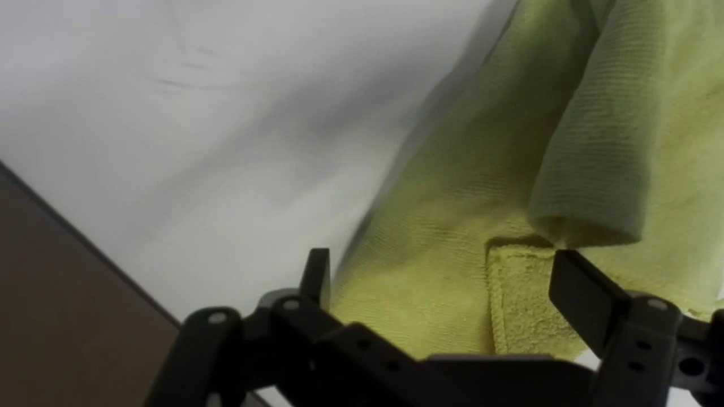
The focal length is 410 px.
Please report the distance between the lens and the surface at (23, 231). Maybe 20.6 cm.
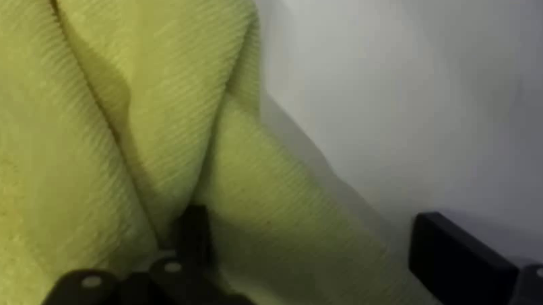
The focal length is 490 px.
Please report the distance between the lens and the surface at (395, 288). Maybe 15.5 cm.
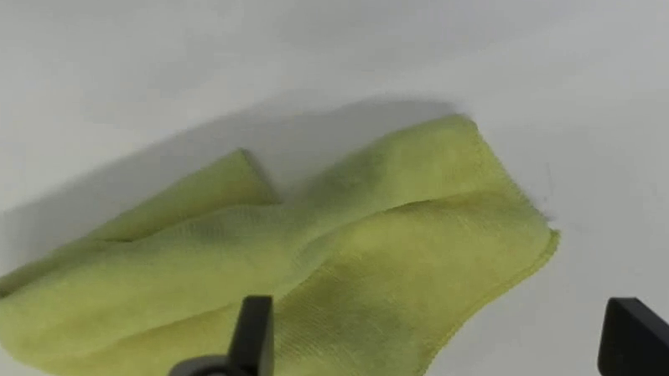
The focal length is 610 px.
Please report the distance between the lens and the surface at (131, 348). Maybe 26.1 cm.
